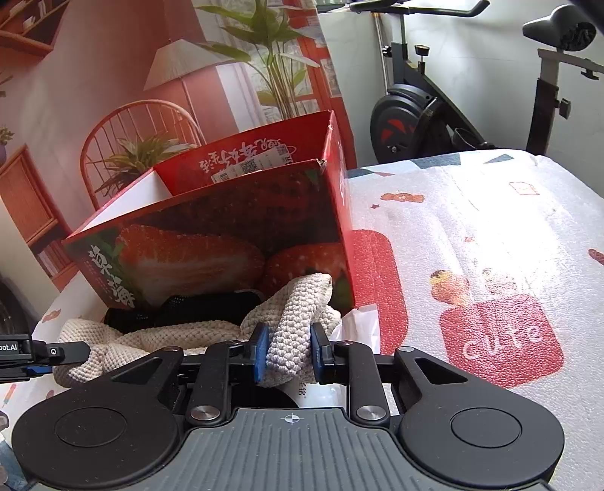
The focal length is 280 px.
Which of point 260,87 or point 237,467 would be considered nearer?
point 237,467

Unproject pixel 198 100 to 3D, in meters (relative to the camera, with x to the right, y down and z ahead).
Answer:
(-0.276, -0.506, 0.737)

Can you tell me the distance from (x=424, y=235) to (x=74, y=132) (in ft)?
3.150

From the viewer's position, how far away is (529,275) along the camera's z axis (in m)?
0.190

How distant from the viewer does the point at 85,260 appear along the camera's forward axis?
26.6 cm

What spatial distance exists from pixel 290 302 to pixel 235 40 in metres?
0.902

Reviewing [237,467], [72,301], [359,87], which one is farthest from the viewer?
[359,87]

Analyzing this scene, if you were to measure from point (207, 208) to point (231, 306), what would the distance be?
0.271 feet

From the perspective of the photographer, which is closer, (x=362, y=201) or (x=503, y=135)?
(x=362, y=201)

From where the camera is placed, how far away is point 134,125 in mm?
700

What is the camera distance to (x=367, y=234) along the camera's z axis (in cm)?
31.8

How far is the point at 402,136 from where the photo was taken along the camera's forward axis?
1.029 meters

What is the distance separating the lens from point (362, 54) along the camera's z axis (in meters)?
1.100

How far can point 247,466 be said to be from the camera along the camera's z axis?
42mm

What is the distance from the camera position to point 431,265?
0.810 ft

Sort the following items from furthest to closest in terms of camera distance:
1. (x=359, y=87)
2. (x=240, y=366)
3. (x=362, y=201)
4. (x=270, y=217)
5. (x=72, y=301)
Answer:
1. (x=359, y=87)
2. (x=72, y=301)
3. (x=362, y=201)
4. (x=270, y=217)
5. (x=240, y=366)

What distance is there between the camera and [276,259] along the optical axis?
21.6cm

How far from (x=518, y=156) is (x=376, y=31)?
1196 mm

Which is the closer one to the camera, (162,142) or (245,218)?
(245,218)

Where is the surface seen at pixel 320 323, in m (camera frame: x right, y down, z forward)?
(0.017, 0.031, 0.148)

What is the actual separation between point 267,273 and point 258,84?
2.625 feet

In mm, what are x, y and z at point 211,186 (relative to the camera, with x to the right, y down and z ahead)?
(-53, -53, 185)

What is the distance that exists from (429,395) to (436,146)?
1.091 m
